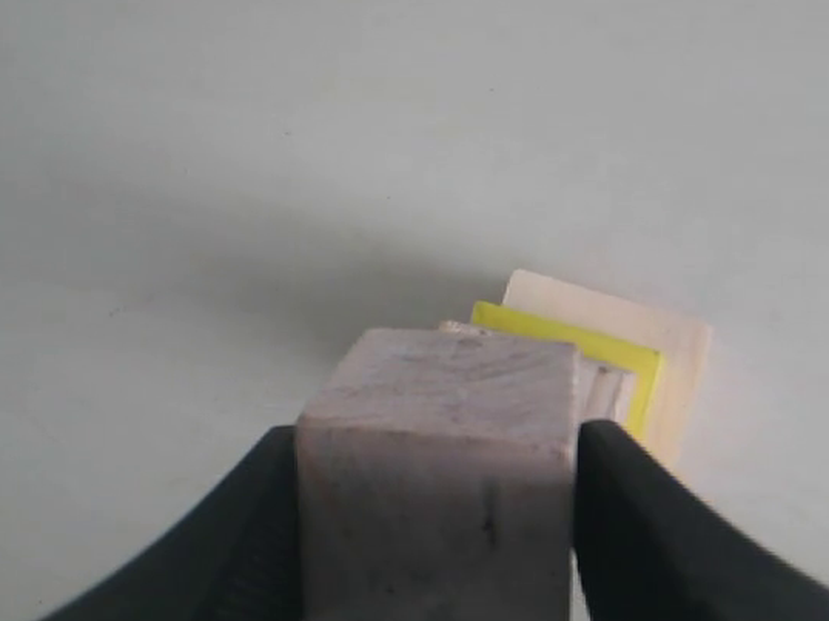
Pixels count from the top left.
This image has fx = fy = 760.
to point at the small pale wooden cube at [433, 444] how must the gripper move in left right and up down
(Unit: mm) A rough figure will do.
Left: 2mm; up: 18mm.

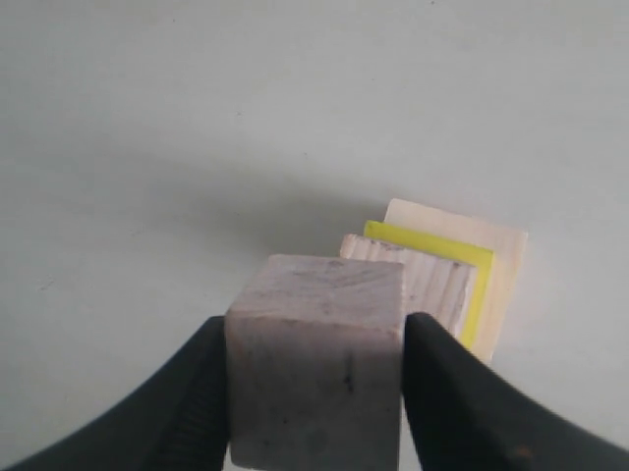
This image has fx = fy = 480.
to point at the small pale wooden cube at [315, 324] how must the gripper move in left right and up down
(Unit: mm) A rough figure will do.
Left: 1mm; up: 19mm.

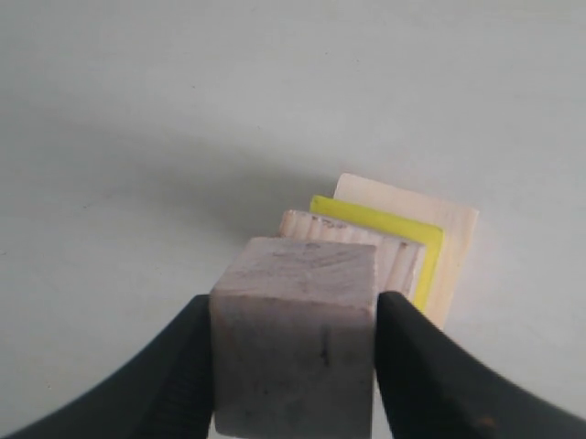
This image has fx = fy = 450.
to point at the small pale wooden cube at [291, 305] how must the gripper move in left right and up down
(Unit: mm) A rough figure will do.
Left: 2mm; up: 18mm.

